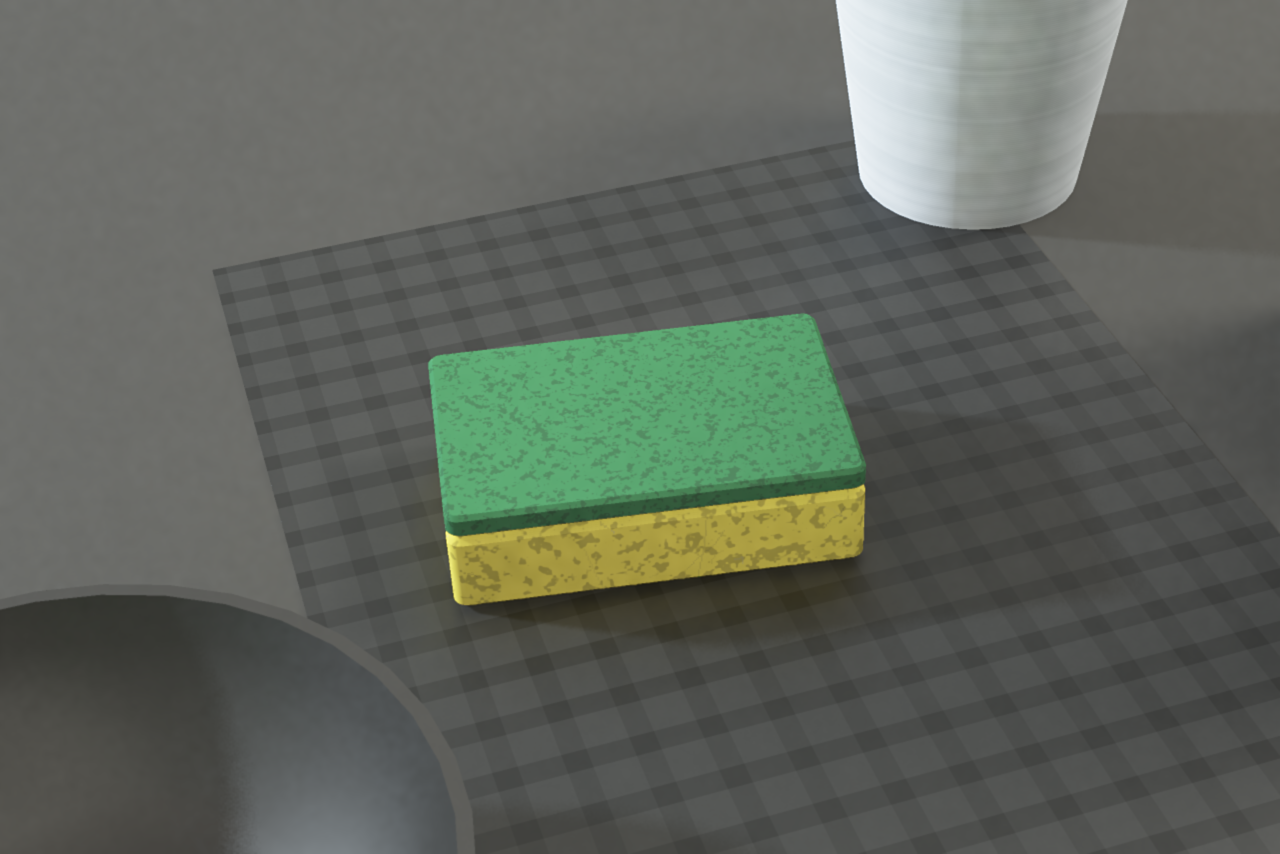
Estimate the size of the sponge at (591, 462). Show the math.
Actual size ≈ 9.2 cm
Edges: (440, 481), (853, 430)
Apparent size = √((853 − 440)² + (481 − 430)²) = 416 px
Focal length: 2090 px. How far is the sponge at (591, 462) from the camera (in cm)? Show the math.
Distance = focal length × actual size / apparent size = 2090 × 9.2 / 416 = 46.2 cm
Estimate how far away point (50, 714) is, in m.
0.41
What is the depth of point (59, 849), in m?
0.41
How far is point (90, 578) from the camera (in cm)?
47.7
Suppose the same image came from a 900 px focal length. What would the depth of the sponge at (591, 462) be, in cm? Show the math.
Distance = focal length × actual size / apparent size = 900 × 9.2 / 416 = 19.9 cm
